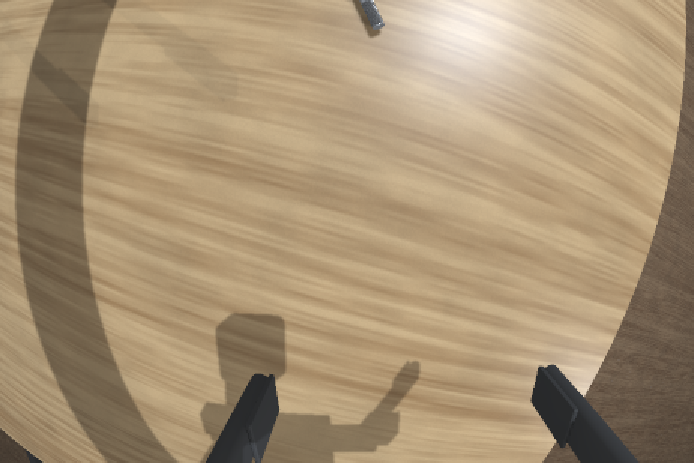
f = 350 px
Q1. How close are the fingertips to the bolt, distance-wise? Round it.
A1. The straight-line distance between the gripper tips and the bolt is 15 cm.

Q2. The surface at (x=75, y=314) is on the left or the right of the end effector?
A2. To bring the tool in line with the surface at (x=75, y=314), nudge it left.

Q3. To get the tool pointing straight at the surface at (x=107, y=451), which way do I go and by how much? Round it.
A3. Pointing the fingers straight at the surface at (x=107, y=451) calls for a shift of 22 cm to the left and 14 cm down.

Q4. what's the in-plane offset to the surface at (x=21, y=426) from the tool tip's line
Round it.
A4. The alignment correction needed for the surface at (x=21, y=426) in the tool frame is 36 cm to the left and 16 cm down.

Q5. if the hand moves 10 cm straight ahead, does it still fall short of the surface at (x=107, y=451)
Write 1 for yes and 0 for no.
A5. 0

